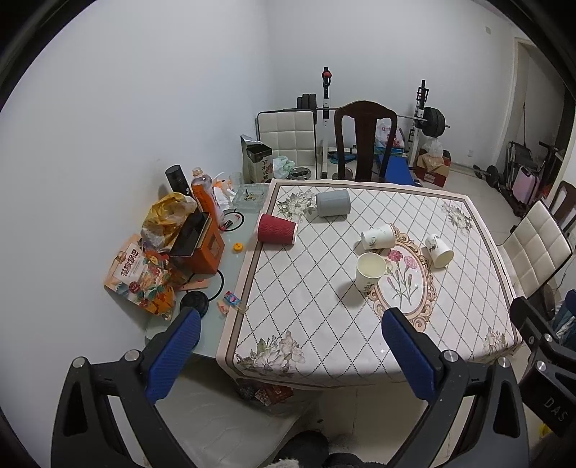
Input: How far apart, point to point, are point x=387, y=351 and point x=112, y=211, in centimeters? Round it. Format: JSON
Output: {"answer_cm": 75}
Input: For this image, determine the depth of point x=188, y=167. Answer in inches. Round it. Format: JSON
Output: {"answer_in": 29}
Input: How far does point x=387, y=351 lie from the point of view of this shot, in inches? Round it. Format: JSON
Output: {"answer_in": 17}
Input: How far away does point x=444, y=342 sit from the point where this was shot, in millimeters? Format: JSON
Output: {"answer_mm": 421}
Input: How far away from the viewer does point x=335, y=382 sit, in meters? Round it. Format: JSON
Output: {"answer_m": 0.45}
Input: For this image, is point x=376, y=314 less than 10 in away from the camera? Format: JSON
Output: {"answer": false}
